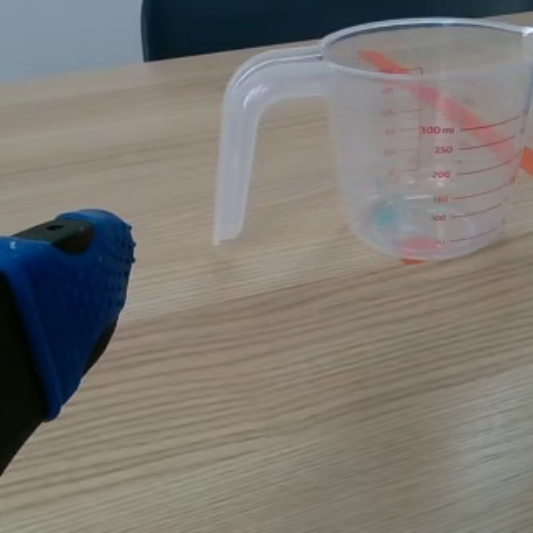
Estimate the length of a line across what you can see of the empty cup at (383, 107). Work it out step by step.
True size: about 10.3 cm
Endpoints: (371, 243), (391, 20)
Apparent size = sqrt((391 - 371)^2 + (243 - 20)^2) = 224 px
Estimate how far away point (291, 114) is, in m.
0.451
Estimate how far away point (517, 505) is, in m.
0.174
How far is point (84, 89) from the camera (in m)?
0.531
